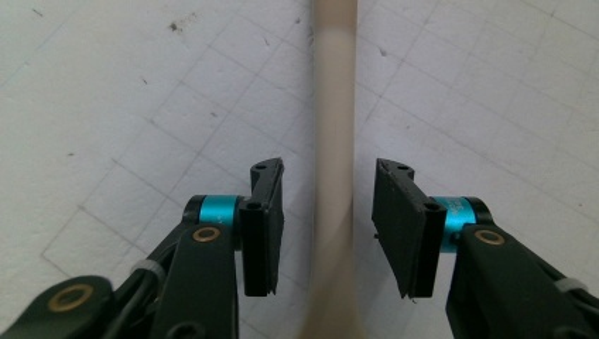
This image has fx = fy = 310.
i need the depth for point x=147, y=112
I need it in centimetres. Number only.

11.8

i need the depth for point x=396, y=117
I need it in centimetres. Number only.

12.1

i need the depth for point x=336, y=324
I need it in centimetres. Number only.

8.8

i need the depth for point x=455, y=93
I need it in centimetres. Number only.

12.4

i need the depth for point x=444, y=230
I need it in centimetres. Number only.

7.4

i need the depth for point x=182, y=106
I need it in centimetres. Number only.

11.9

